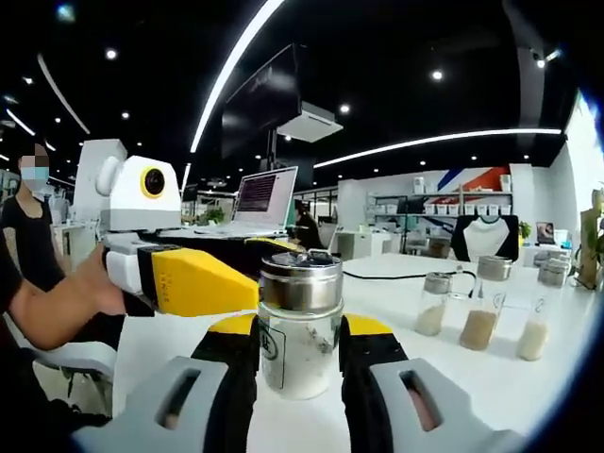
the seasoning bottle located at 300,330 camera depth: 3 in
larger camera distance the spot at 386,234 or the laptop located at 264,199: the spot at 386,234
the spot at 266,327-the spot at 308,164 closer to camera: the spot at 266,327
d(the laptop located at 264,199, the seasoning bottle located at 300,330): 28 in
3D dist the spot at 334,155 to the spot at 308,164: 128 in
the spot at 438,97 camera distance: 81 in
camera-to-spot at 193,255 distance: 3 in
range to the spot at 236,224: 33 in
